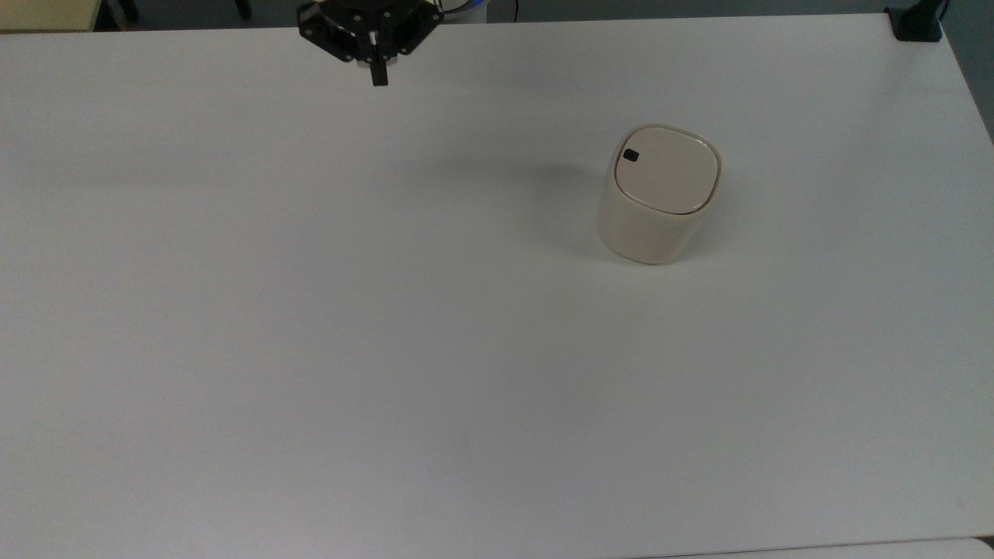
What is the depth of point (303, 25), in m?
0.59
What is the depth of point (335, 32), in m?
0.63
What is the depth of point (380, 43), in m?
0.62
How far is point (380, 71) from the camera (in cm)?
66.6
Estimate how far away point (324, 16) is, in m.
0.60
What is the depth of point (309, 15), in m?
0.59
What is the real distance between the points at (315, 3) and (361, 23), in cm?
4.2
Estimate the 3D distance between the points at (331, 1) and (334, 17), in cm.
1.8
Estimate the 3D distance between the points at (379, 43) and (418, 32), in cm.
3.7
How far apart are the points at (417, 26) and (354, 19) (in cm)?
6.0
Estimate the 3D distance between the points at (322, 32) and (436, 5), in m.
0.10
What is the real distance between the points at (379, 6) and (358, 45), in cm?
7.1
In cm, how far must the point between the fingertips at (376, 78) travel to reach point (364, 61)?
4.2
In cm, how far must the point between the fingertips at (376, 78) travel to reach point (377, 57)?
4.5
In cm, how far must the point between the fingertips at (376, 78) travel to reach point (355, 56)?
4.6
